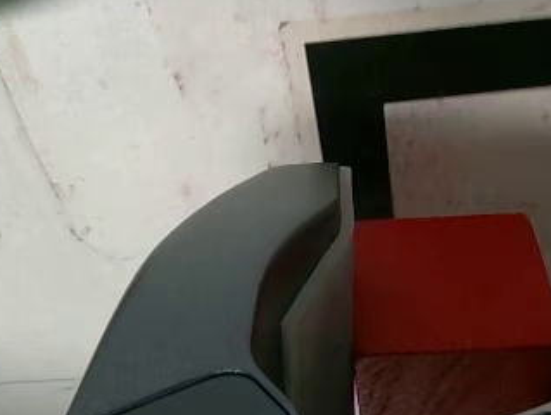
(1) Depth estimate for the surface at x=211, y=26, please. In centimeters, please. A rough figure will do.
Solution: 17 cm
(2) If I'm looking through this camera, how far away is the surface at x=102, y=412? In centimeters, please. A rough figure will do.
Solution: 7 cm
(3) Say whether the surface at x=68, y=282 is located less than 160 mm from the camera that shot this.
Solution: no
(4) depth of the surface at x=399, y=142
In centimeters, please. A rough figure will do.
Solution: 18 cm
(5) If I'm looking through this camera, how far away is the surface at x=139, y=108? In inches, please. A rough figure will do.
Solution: 7 in
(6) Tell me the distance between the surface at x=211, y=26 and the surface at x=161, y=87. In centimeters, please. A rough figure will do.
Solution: 2 cm
